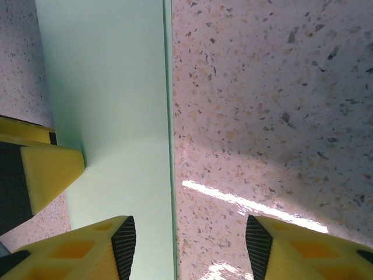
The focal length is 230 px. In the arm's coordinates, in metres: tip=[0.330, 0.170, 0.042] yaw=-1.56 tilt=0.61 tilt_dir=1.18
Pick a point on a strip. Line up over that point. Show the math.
Strip: at (111, 105)
Going straight down, the gripper lands at: (225, 194)
Error right in the image ≈ -0.084 m
Error up in the image ≈ 0.044 m
Image right, in the arm's axes = (cos(yaw), sin(yaw)) = (cos(-1.56), sin(-1.56)) = (0.011, -1.000)
Image up, in the arm's axes = (-sin(yaw), cos(yaw)) = (1.000, 0.011)
Move = error right × image right + error up × image up = -0.084 × (0.011, -1.000) + 0.044 × (1.000, 0.011) = (0.043, 0.084) m
Target = tip + move = (0.330, 0.170) + (0.043, 0.084) = (0.373, 0.254) m
Distance to move = √(0.043² + 0.084²) = 0.094 m
Lined up already (within 0.02 m)? 0.094 ≥ 0.02, so no
